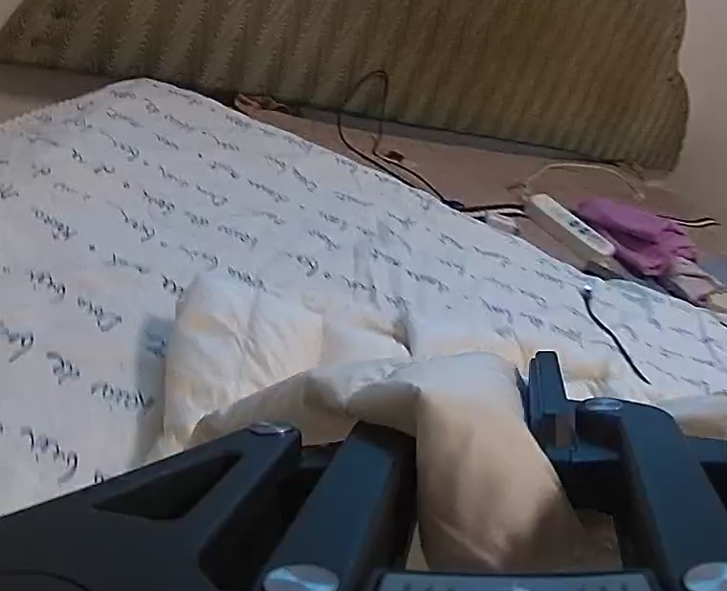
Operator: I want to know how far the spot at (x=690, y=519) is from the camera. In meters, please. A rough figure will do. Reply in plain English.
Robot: It's 0.07 m away.
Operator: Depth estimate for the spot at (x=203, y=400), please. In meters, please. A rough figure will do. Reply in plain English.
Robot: 0.39 m from the camera.
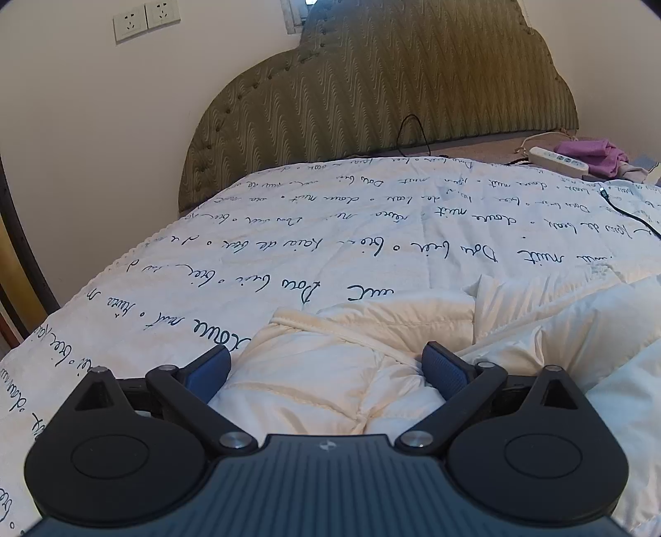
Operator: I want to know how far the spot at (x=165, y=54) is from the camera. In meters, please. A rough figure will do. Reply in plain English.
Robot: It's 0.54 m away.
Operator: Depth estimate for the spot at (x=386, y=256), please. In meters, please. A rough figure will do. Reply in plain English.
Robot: 0.25 m from the camera.
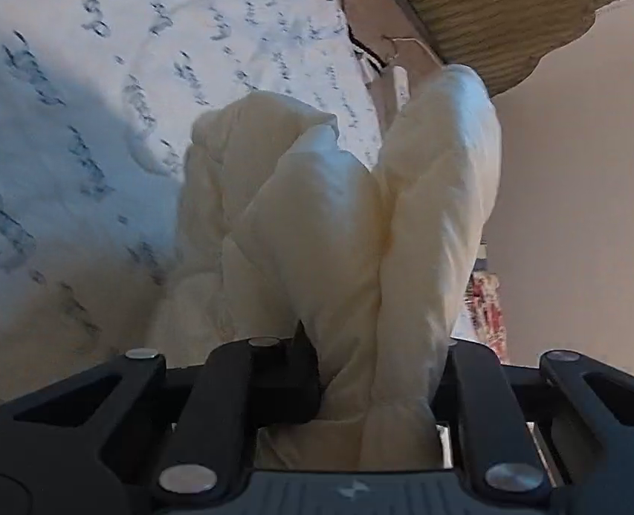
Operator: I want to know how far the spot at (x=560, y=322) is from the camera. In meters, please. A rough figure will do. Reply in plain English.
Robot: It's 2.20 m away.
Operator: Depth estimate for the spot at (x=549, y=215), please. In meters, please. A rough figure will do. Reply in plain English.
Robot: 2.21 m from the camera.
